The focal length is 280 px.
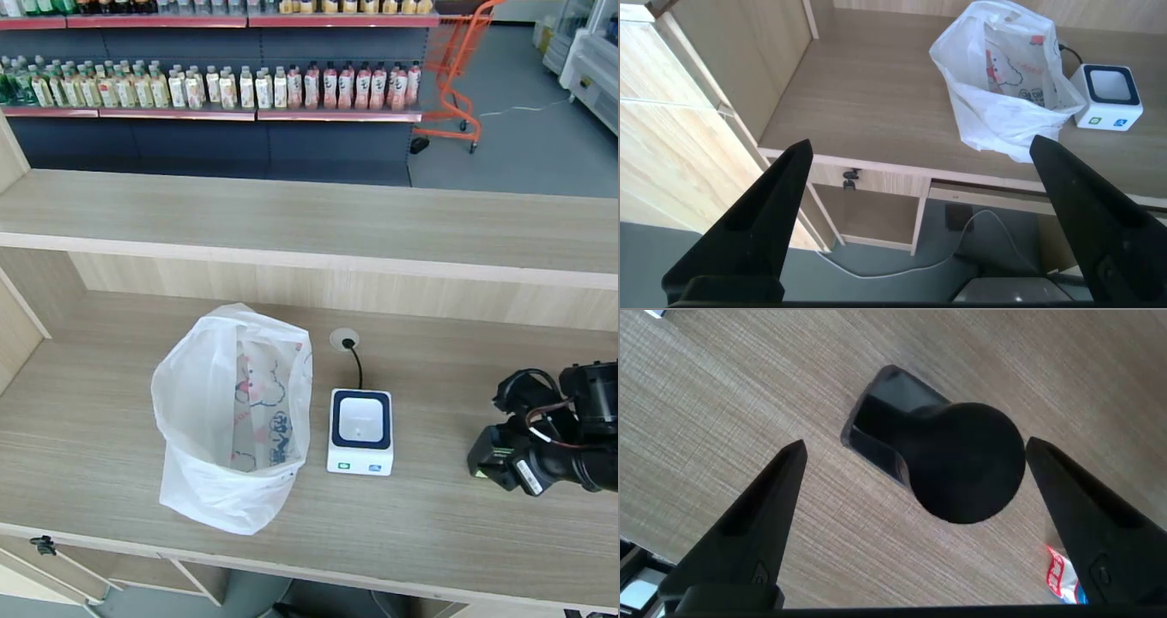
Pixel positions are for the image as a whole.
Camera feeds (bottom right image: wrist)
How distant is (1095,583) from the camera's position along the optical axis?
82 mm

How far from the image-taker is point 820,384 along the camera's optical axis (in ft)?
0.624

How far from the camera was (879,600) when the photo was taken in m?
0.226

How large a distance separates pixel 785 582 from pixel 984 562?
0.529 ft

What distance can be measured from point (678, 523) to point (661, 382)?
0.306 ft

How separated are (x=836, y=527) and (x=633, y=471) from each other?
0.447 ft

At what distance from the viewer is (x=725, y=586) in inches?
2.35

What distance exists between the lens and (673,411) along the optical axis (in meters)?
0.177

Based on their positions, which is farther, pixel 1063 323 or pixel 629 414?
pixel 1063 323

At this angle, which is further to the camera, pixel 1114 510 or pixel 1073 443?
pixel 1073 443

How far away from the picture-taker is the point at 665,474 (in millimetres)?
182

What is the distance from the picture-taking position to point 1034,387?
21.9 cm

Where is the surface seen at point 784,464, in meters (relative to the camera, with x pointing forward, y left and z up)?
(0.104, 0.041, -0.001)

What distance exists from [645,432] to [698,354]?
0.198 feet

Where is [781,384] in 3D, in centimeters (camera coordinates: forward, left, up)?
(18.6, 7.5, 5.3)

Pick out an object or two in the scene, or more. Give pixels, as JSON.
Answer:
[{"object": "small black bottle", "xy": [963, 472]}]

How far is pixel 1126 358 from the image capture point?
229mm
